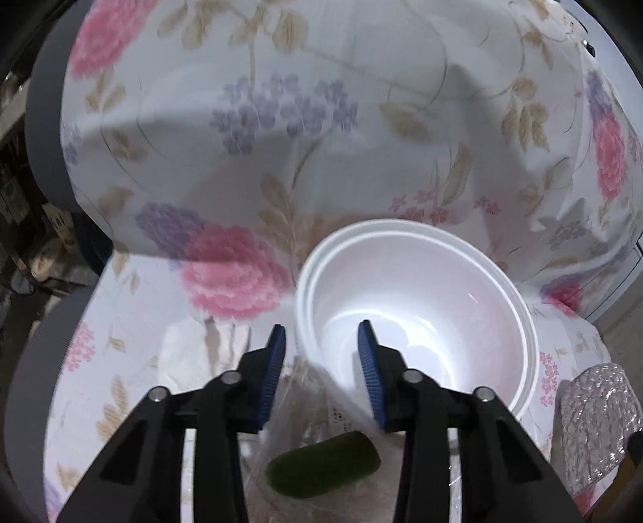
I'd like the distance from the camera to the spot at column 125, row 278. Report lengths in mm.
Approximately 200 mm.
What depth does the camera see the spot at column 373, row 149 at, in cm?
Looks like 12.1 cm.
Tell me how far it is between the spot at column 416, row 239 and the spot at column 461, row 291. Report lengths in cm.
I get 5.2 cm.
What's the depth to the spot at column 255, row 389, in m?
Close to 0.073 m.
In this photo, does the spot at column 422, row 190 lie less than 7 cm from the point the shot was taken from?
no
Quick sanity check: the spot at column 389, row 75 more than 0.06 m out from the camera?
yes
